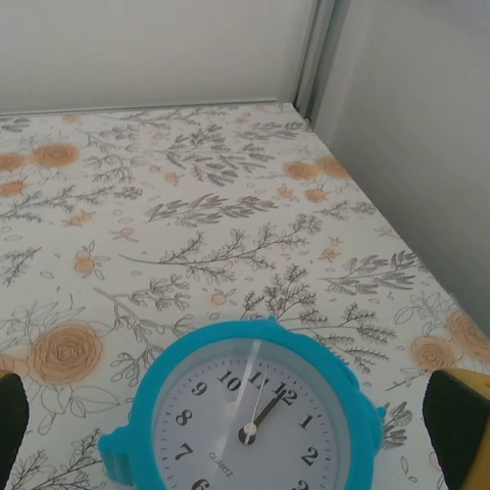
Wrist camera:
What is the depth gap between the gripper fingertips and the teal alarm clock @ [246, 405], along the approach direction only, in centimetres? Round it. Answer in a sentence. The axial distance from the jaws to the teal alarm clock @ [246, 405] is 7 cm.
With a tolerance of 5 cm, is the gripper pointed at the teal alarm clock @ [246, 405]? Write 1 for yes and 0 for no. 0
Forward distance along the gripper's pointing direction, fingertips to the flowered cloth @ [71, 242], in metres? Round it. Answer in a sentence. The forward distance from the fingertips along the tool axis to the flowered cloth @ [71, 242] is 0.19 m.
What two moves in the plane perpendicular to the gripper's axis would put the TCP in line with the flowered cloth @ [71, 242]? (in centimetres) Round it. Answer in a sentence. In the end effector's frame, pointing the fingers straight at the flowered cloth @ [71, 242] calls for a shift of 11 cm left and 5 cm down.
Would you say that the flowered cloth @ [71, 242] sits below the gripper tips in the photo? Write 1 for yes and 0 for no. 0.
